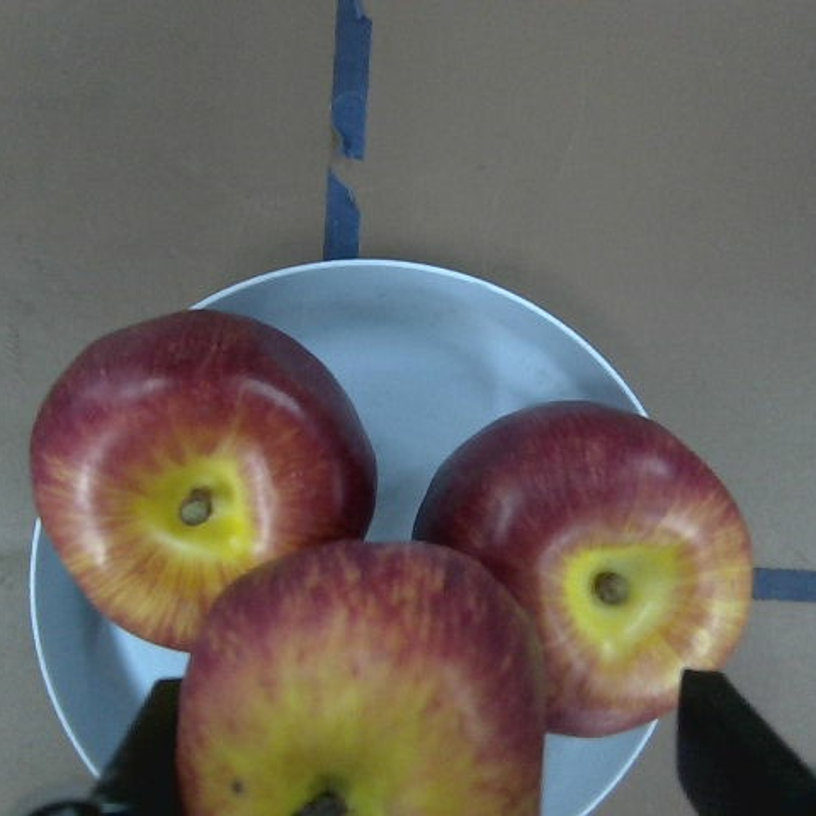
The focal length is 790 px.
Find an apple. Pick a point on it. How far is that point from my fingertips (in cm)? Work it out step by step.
Where the fingertips would meet: pixel (433, 692), depth ~ 16.0 cm
Apple: pixel (199, 451), depth ~ 15.9 cm
Ahead = object depth - fingertip depth = 15.9 - 16.0 = -0.1 cm
Right of the fingertips ~ -4.7 cm
Down from the fingertips ~ -4.9 cm
Distance = sqrt(ahead**2 + right**2 + down**2) = sqrt((-0.1)**2 + (-4.7)**2 + (-4.9)**2) = 6.8 cm
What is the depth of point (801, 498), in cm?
24.0
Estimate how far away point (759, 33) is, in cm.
22.6
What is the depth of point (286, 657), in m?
0.113
